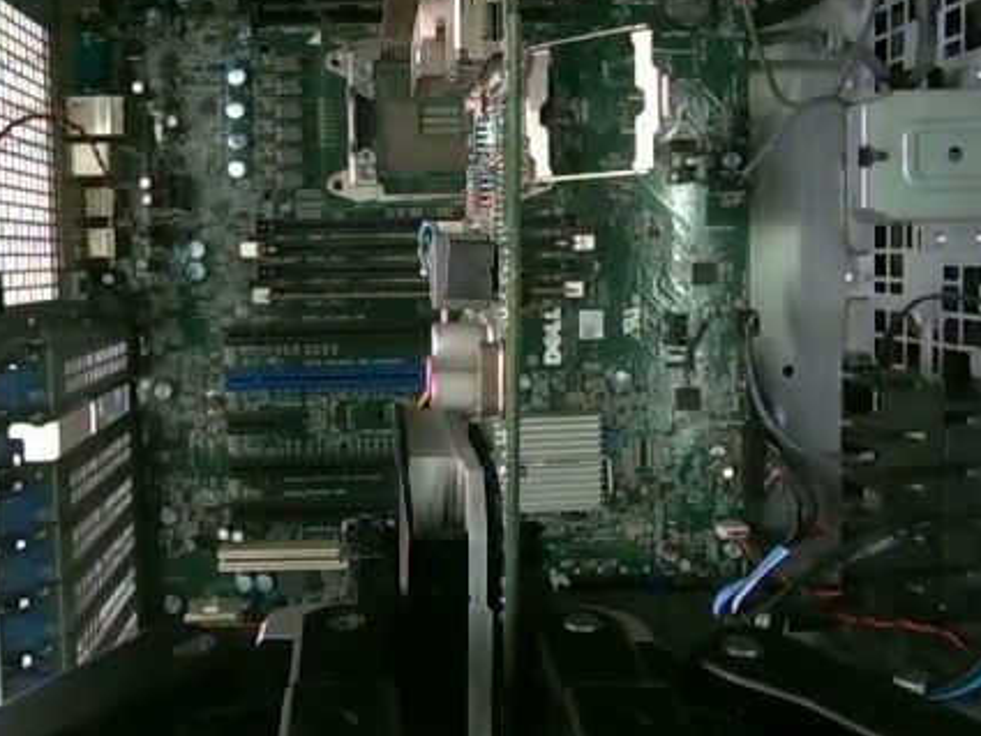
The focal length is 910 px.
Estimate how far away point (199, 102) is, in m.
0.413
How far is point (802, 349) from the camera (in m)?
0.437
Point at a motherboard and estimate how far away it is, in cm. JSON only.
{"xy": [264, 176], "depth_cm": 41.5}
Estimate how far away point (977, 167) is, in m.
0.341
